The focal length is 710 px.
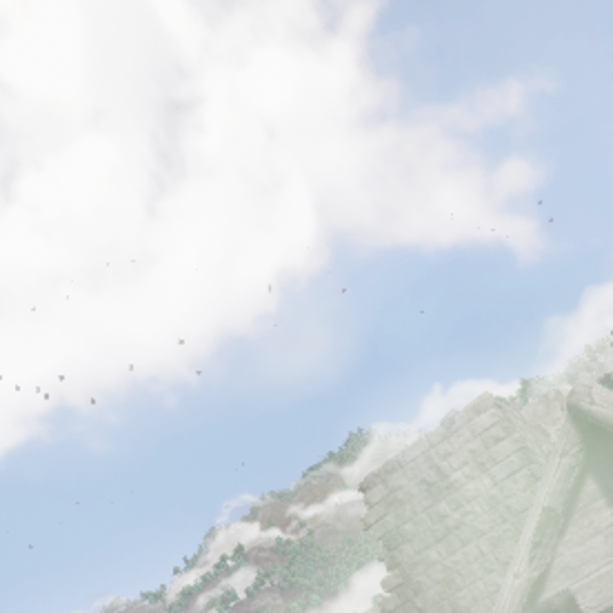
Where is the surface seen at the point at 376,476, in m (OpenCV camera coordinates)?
(1.88, 4.57, 18.03)

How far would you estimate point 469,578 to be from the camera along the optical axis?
15.9 meters

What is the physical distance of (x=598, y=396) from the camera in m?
8.01

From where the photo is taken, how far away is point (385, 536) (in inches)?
685

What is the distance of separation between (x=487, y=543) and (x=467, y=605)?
1.53 m

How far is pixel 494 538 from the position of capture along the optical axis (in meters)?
15.9

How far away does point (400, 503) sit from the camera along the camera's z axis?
17.4 meters

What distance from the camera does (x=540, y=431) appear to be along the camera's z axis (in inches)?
806

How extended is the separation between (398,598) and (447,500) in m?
2.70

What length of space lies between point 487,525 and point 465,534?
1.95ft

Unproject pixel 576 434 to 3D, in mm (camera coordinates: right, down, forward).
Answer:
(3335, 1628, 8374)

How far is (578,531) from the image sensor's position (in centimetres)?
830

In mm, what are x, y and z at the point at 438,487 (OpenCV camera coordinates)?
(3330, 4624, 17033)

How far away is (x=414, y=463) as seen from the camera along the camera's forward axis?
57.7 feet

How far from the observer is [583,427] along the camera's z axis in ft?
27.4
